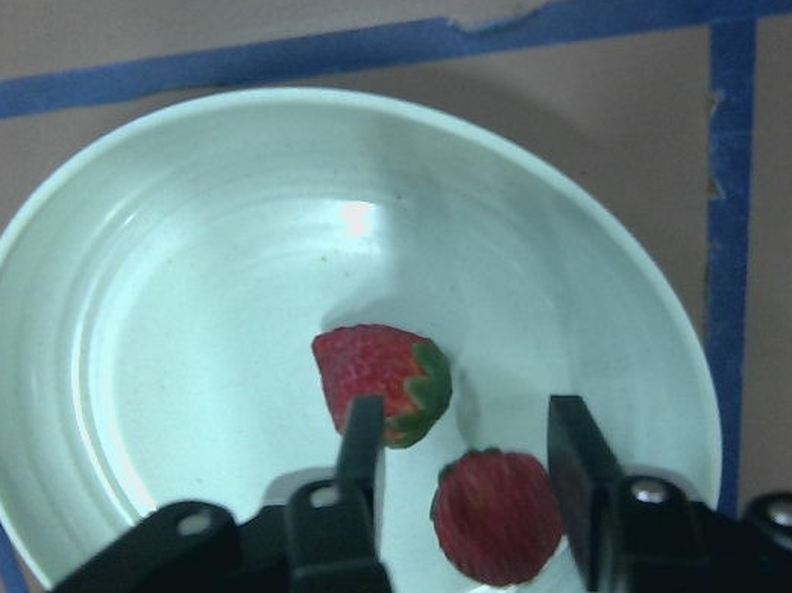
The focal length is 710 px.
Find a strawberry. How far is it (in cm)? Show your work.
Pixel: (384, 361)
Edge pixels: (323, 385), (451, 385)
Size in the image = 451 - 323 = 128 px
Real size ≈ 3.1 cm
Depth = focal length · real size / size in the image = 710 · 3.1 / 128 = 17.2 cm
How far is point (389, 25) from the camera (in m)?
0.17
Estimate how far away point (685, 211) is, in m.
0.17
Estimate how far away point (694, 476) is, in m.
0.18
